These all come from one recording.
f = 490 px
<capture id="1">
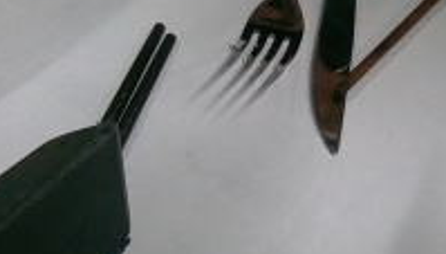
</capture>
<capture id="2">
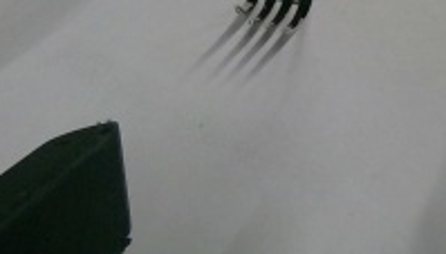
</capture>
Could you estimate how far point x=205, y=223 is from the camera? 13.4 cm
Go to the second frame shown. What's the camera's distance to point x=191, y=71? 16.6 cm
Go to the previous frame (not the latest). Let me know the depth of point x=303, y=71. 18.7 cm
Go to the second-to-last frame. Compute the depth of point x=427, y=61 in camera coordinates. 19.1 cm
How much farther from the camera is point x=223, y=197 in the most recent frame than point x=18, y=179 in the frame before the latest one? 6.1 cm
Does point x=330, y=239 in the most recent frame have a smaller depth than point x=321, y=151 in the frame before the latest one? yep
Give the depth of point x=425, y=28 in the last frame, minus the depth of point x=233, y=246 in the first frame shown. 3.6 cm
